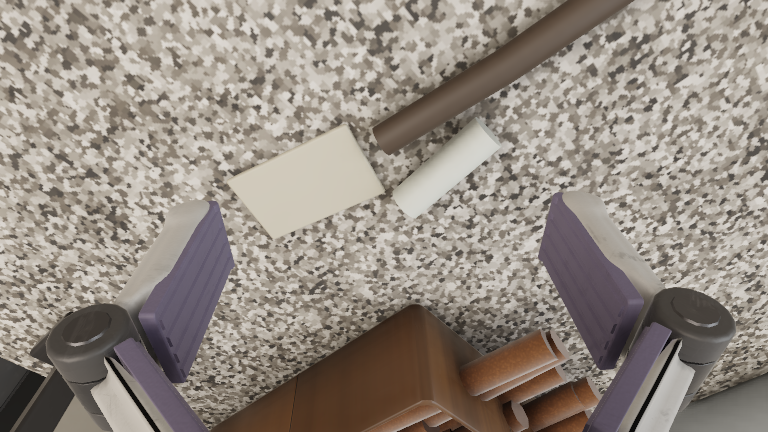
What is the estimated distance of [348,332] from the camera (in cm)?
38.4

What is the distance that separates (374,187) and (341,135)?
0.139ft

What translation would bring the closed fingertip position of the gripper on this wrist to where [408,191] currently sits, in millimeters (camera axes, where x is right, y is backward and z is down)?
(14, -143, -19)

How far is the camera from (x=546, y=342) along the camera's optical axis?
31.8cm

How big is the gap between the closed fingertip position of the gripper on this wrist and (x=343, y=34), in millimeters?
150

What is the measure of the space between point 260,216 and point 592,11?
0.230 metres

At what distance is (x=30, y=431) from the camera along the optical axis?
1.011 feet

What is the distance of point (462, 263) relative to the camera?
0.342 meters

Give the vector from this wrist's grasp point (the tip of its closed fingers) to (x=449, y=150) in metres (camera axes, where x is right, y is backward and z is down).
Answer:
(0.038, -0.130, -0.043)

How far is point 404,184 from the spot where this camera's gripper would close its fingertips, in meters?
0.150

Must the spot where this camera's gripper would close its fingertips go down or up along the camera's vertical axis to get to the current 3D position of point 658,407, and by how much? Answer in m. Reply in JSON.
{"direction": "down", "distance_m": 0.031}

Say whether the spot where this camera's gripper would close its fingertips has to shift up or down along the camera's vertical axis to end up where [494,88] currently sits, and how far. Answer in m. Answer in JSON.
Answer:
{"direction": "up", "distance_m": 0.073}

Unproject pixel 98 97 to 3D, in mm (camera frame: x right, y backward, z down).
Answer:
(-166, -259, -69)

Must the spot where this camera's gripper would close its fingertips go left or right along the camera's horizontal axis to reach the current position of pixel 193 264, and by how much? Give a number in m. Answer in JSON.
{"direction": "left", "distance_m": 0.048}

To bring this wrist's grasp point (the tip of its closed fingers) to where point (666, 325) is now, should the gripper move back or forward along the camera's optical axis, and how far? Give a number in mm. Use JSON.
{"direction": "back", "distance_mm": 47}

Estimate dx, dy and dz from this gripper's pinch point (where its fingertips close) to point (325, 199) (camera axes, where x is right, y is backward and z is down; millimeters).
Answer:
(-40, -163, -15)

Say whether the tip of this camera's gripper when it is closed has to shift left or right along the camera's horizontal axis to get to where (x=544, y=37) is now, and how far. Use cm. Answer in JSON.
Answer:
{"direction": "right", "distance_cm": 8.1}

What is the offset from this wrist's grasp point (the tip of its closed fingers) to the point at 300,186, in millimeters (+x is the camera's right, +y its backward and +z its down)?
(-56, -156, -23)

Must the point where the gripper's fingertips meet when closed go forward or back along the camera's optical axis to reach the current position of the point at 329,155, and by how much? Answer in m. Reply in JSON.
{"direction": "forward", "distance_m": 0.144}
